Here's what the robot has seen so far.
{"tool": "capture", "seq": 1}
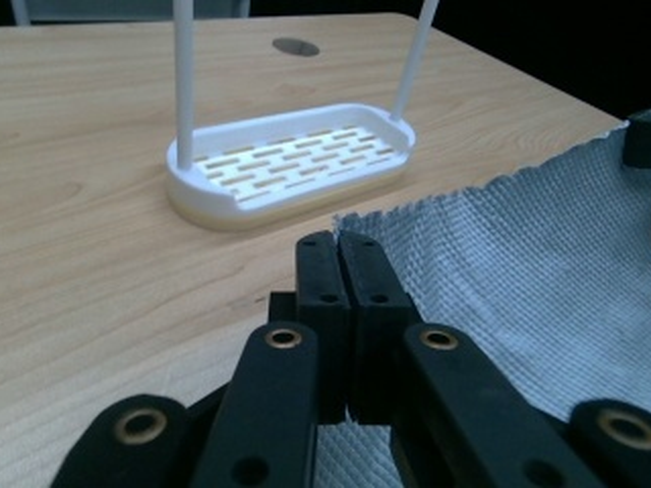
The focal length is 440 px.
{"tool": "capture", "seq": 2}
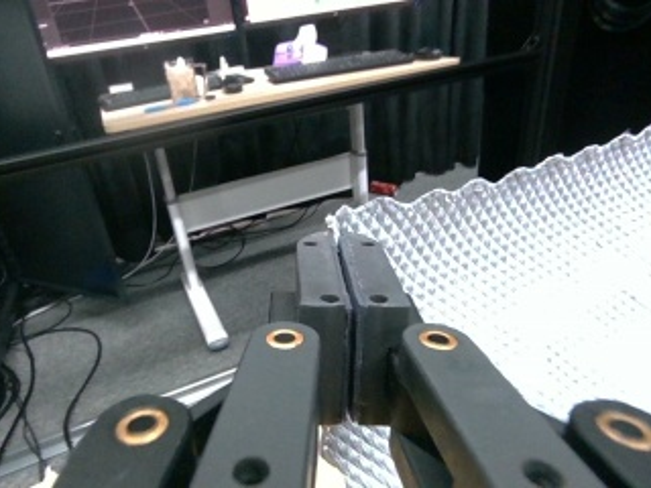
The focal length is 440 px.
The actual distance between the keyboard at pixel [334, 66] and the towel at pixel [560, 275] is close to 119.7 centimetres.
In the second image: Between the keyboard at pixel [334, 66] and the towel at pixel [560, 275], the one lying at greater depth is the keyboard.
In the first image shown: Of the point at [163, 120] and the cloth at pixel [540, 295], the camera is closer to the cloth at pixel [540, 295].
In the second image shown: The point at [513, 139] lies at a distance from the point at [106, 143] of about 114.0 centimetres.
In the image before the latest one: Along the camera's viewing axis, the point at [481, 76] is 50.3 centimetres out.
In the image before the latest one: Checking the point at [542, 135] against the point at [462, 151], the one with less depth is the point at [462, 151].
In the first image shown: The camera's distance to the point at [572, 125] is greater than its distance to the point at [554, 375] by 25.1 centimetres.
